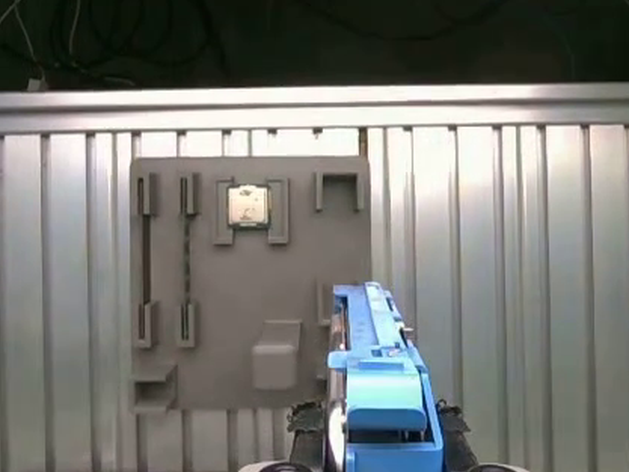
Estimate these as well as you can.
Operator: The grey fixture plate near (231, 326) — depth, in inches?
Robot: ~20.4 inches.
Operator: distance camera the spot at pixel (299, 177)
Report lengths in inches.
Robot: ~20.1 inches.
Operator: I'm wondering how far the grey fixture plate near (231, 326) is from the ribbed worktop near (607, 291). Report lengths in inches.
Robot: ~13.0 inches.
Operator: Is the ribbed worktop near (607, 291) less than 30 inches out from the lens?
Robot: Yes.
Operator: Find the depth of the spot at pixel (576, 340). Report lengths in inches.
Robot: ~20.6 inches.
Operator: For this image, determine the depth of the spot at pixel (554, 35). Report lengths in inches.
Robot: ~51.8 inches.
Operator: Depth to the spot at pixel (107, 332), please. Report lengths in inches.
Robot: ~20.8 inches.
